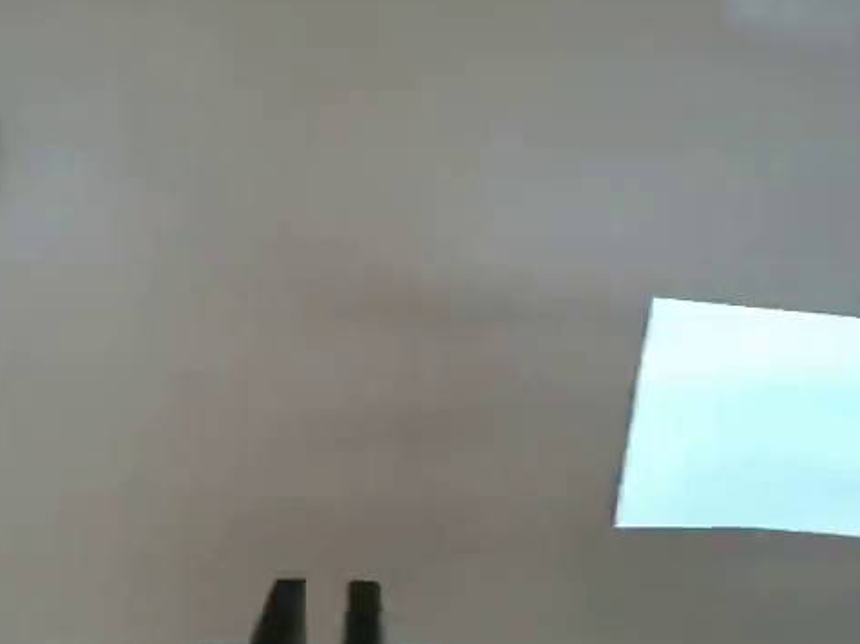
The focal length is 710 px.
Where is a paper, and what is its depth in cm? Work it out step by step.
Pixel: (784, 420)
Edges: (771, 529), (792, 313)
Span in the image = sqrt((792 - 771)^2 + (529 - 313)^2) = 217 px
True span: about 20.7 cm
Depth = focal length * true span / span in the image = 710 * 20.7 / 217 = 67.7 cm
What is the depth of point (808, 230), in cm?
62.1
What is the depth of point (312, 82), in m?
0.517
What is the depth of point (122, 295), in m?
0.520
